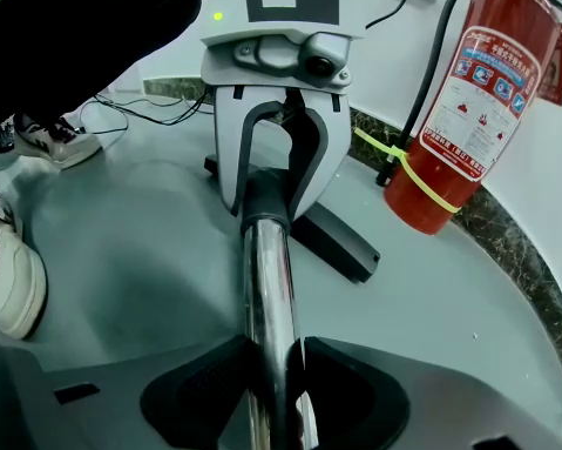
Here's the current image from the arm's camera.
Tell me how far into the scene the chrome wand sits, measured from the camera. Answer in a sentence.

The photo places the chrome wand at a depth of 0.101 m.

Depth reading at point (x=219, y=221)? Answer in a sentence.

The depth at point (x=219, y=221) is 0.209 m.

